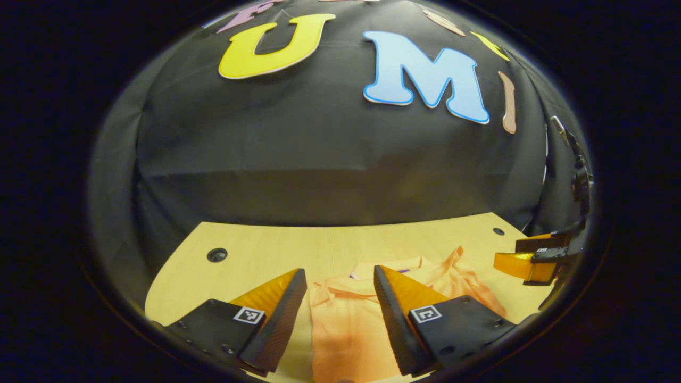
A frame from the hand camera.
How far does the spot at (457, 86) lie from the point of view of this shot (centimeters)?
29.8cm
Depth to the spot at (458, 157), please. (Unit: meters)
0.396m
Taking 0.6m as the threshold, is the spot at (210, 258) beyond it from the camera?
No
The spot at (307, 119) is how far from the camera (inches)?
14.0in
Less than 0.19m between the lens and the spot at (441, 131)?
No
